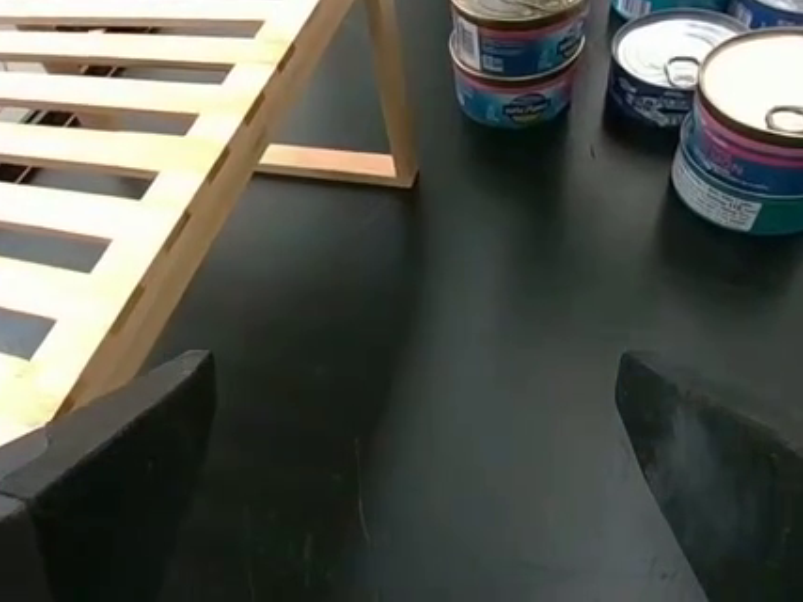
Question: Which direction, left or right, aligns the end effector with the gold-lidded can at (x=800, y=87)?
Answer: right

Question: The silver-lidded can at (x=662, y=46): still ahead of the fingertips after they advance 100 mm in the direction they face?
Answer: yep

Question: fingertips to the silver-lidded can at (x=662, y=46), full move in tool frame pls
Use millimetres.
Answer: right by 180 mm, up by 58 mm, forward by 318 mm

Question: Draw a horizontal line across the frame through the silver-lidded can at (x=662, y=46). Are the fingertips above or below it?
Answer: below

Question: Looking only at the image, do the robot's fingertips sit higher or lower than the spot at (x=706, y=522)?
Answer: higher

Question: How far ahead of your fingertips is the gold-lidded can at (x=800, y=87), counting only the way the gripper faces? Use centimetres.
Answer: 20.9 cm

